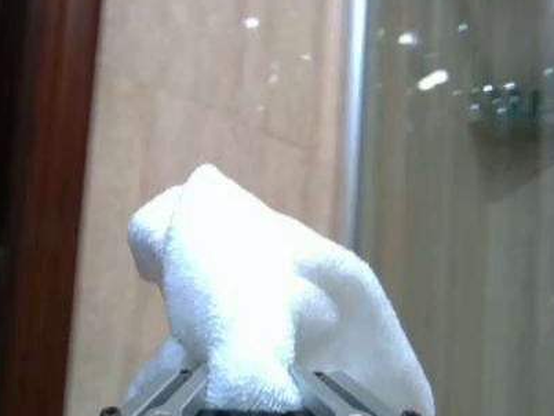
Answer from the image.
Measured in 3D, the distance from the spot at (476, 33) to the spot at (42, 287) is 683 mm.
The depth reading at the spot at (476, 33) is 744 mm.
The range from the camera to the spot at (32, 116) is 434 mm.
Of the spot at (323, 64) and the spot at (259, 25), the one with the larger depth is the spot at (323, 64).
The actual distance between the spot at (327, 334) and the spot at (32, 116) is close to 380 mm.
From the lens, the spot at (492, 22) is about 729 mm away.
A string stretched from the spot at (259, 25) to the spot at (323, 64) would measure 162 mm.
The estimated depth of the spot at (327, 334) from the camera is 191 mm.
